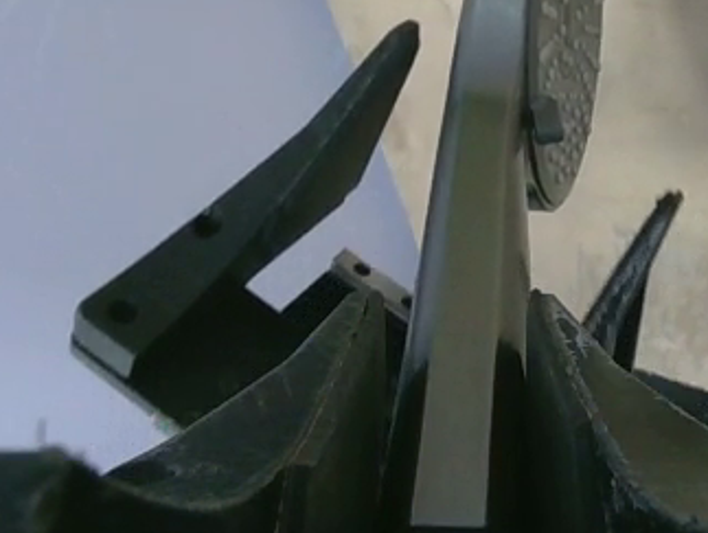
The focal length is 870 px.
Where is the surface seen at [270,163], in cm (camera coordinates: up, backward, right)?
(2.9, -24.6, -2.3)

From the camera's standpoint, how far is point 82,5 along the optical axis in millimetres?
591

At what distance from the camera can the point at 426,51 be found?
0.514 m

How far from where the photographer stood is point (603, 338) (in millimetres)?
226

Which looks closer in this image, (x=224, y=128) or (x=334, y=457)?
(x=334, y=457)

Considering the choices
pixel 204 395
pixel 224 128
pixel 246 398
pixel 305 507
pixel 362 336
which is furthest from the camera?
pixel 224 128

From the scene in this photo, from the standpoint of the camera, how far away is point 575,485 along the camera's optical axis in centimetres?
7.9

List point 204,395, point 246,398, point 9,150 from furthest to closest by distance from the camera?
point 9,150 → point 204,395 → point 246,398

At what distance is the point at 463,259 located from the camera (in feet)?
0.484

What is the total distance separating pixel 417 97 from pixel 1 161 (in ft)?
0.901

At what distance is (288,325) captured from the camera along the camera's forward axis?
0.259m

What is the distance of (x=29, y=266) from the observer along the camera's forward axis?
0.604 m

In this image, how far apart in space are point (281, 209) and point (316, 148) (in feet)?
0.064

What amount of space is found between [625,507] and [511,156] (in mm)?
112

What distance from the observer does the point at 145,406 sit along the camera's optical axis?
0.776ft

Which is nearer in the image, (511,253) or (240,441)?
(240,441)

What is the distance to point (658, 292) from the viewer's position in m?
0.404

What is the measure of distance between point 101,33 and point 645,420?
57.3cm

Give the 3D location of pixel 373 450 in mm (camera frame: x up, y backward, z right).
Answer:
(-23, -112, 3)

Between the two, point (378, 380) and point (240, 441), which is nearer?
point (240, 441)

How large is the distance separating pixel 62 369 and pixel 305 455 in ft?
1.879

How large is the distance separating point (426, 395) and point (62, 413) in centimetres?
53.6

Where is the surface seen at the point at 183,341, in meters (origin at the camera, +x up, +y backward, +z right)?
(-0.020, -0.243, -0.045)
